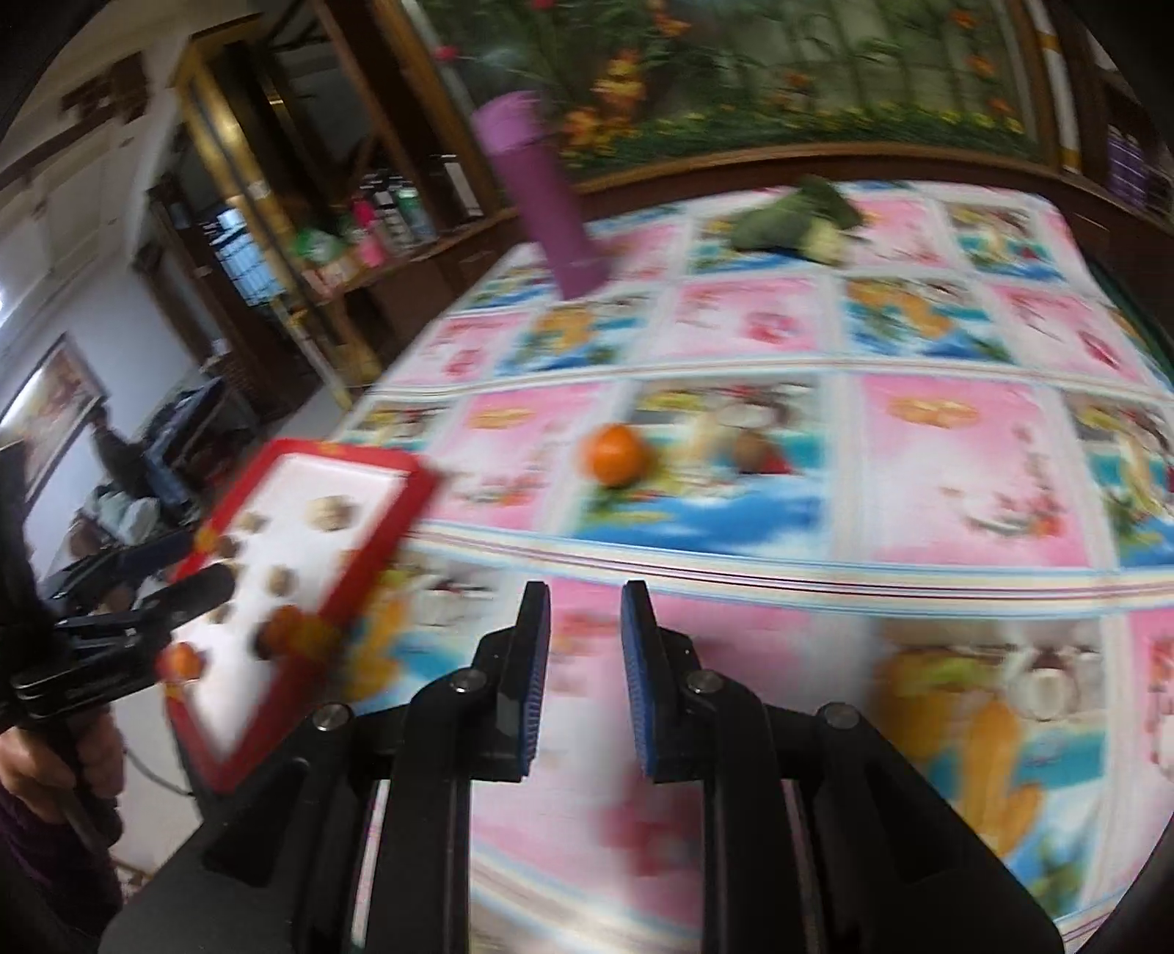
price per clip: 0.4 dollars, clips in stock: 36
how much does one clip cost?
one clip costs 0.4 dollars.

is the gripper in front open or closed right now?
it's open, with a gap between the two jaws.

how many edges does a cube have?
a cube has 12 edges.

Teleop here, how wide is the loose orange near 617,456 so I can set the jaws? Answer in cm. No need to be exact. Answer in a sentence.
That'd be about 3 cm.

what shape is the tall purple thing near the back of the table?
a tall cylinder

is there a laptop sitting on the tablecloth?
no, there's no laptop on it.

